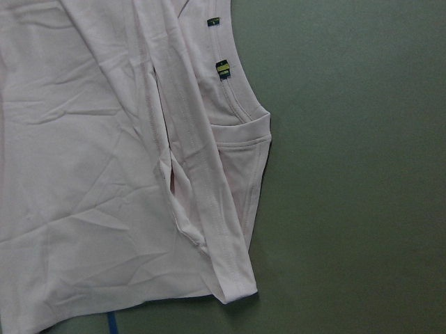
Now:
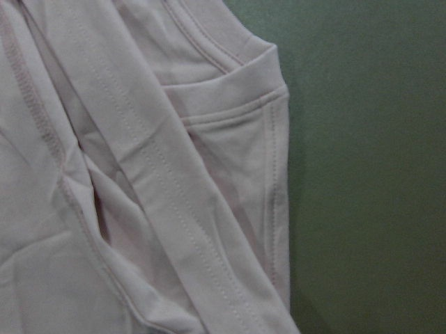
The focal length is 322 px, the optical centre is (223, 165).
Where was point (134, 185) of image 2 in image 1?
[190, 170]
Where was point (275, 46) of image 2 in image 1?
[269, 113]
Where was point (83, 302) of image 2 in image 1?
[158, 219]
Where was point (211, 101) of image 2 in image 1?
[232, 136]
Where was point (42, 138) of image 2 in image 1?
[154, 141]
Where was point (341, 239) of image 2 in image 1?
[281, 218]
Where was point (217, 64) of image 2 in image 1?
[239, 117]
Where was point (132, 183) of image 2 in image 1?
[189, 169]
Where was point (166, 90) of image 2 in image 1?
[212, 127]
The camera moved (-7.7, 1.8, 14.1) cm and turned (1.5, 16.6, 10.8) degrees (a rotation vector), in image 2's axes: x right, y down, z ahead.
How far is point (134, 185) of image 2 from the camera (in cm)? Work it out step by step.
Same point in image 1: (190, 170)
Lens distortion: small
Without the rotation = (190, 170) rotated by (-1.5, -16.6, -10.8) degrees = (93, 195)
Parallax in x = 93 - 134 = -41 px
Pixels from centre = 93 - 223 = -130 px
Depth = (focal length × move right - pixels from centre × move ahead) / parallax = (322 × (-7.7) - (-130) × 14.1) / (-41) = (-2479.4 - (-1833)) / (-41) = -646.4 / (-41) = 15.8 cm
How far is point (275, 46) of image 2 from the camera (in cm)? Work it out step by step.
Same point in image 1: (269, 113)
Lens distortion: small
Without the rotation = (269, 113) rotated by (-1.5, -16.6, -10.8) degrees = (166, 123)
Parallax in x = 166 - 275 = -109 px
Pixels from centre = 166 - 223 = -57 px
Depth = (focal length × move right - pixels from centre × move ahead) / parallax = (322 × (-7.7) - (-57) × 14.1) / (-109) = (-2479.4 - (-803.7)) / (-109) = -1675.7 / (-109) = 15.4 cm
